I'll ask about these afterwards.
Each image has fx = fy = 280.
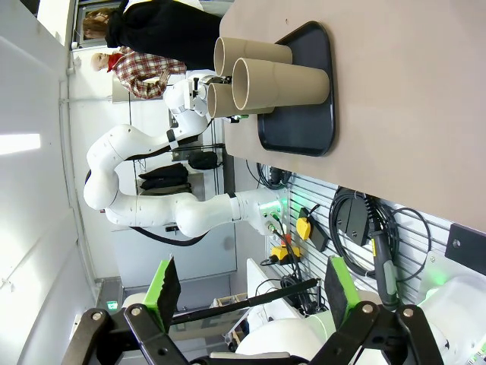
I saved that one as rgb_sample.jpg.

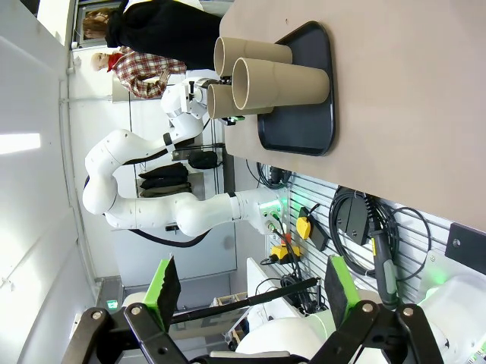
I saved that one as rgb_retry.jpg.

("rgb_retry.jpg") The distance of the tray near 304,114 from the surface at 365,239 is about thirty-two centimetres.
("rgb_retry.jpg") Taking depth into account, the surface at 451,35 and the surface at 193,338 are three hundred ninety-four centimetres apart.
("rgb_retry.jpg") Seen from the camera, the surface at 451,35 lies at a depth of twenty-one centimetres.
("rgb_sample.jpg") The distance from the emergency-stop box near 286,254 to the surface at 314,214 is nineteen centimetres.
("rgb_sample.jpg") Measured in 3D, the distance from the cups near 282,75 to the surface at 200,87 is thirty-seven centimetres.
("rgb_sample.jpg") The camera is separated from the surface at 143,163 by three hundred ninety-nine centimetres.
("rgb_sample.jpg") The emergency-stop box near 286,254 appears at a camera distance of ninety-one centimetres.
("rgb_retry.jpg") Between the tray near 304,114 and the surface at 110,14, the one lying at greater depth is the surface at 110,14.
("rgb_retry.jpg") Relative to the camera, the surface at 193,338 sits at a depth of three hundred thirty-one centimetres.
